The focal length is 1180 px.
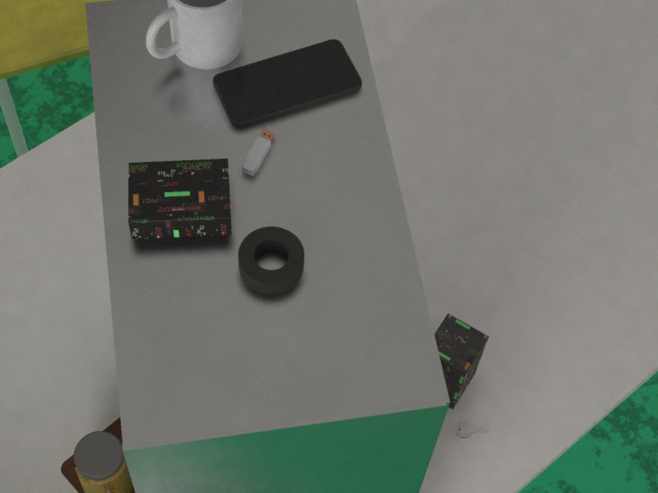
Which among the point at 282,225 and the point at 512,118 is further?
the point at 512,118

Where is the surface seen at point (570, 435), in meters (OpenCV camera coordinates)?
(0.345, 0.270, 1.682)

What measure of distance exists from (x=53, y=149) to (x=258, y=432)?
1.00m

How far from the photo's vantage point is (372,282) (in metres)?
1.09

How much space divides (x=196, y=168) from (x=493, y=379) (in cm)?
75.9

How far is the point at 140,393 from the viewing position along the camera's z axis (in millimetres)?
1028

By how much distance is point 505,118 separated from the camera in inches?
77.12

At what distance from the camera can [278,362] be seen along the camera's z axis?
1049mm

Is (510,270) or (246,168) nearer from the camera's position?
(246,168)

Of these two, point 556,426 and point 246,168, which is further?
point 556,426

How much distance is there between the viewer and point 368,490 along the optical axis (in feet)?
3.97

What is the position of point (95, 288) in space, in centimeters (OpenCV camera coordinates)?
(-35.0, 6.4, 176.6)

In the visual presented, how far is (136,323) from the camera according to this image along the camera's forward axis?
106.3cm

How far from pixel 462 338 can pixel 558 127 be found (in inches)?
20.21

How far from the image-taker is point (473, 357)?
62.81 inches

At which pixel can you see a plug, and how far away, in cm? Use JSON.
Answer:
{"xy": [257, 153], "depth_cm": 114.9}

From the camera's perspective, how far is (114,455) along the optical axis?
59.74 inches

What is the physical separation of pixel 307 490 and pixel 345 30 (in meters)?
0.48
